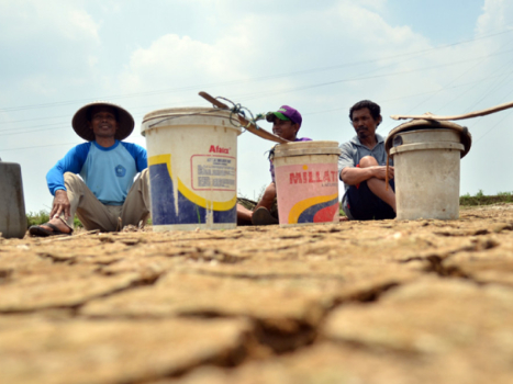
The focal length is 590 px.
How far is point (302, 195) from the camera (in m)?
2.687
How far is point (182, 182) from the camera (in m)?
2.383
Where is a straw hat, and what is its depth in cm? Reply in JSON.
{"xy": [85, 121], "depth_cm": 340.6}
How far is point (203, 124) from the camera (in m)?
2.409
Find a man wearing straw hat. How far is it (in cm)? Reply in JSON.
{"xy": [99, 176], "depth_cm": 324.0}
